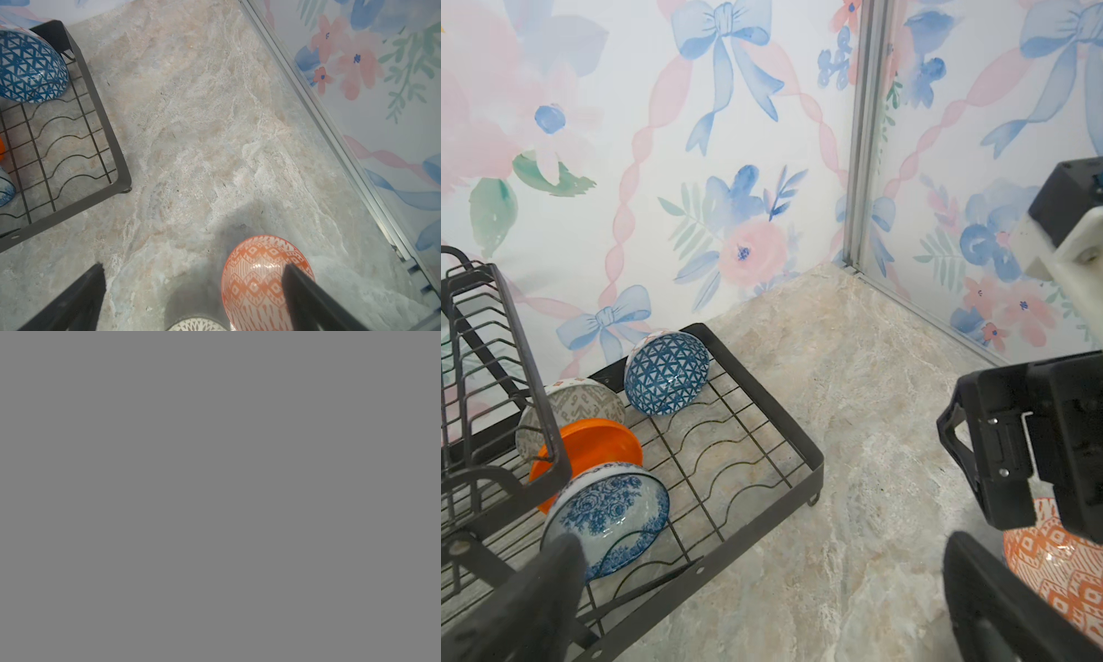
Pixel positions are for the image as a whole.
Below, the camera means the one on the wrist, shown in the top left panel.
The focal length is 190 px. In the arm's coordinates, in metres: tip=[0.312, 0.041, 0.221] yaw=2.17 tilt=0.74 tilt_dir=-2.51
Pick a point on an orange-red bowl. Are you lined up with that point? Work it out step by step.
Orange-red bowl: pixel (256, 287)
Where the gripper would land, going straight down: (195, 241)
Gap right in the image: about 0.086 m
Gap up in the image: about -0.057 m
Image right, in the arm's axes = (cos(yaw), sin(yaw)) = (cos(2.17), sin(2.17)) = (-0.564, 0.826)
Image up, in the arm's axes = (-sin(yaw), cos(yaw)) = (-0.826, -0.564)
Move = gap right * image right + gap up * image up = 0.086 * (-0.564, 0.826) + (-0.057) * (-0.826, -0.564) = (-0.001, 0.103) m
New position = tip + move = (0.312, 0.041) + (-0.001, 0.103) = (0.311, 0.144) m
Distance to move = sqrt((-0.001)^2 + 0.103^2) = 0.103 m
Lined up (within 0.02 m)? 0.103 >= 0.02, so no
